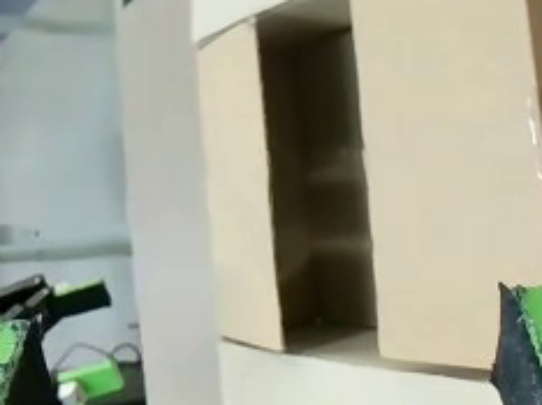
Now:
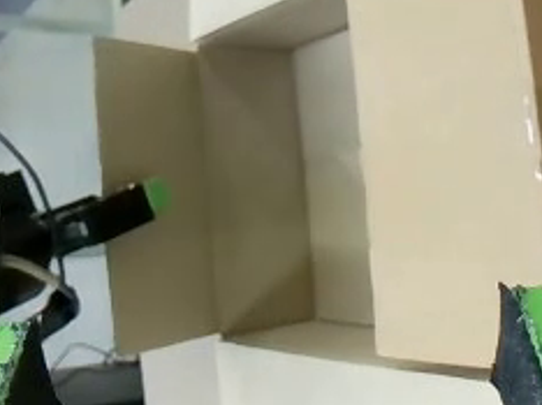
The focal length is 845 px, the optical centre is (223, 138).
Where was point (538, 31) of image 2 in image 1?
[540, 33]
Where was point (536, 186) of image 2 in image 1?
[538, 187]
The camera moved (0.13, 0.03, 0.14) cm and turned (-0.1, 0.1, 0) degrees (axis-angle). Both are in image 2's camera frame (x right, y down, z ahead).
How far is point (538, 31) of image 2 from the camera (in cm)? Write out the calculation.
Same point in image 1: (540, 33)
Lens distortion: too large to triangulate
Depth by eye ≈ 40.0 cm
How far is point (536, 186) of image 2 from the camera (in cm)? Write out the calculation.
Same point in image 1: (538, 187)
Lens distortion: too large to triangulate
Depth by eye ≈ 39.3 cm
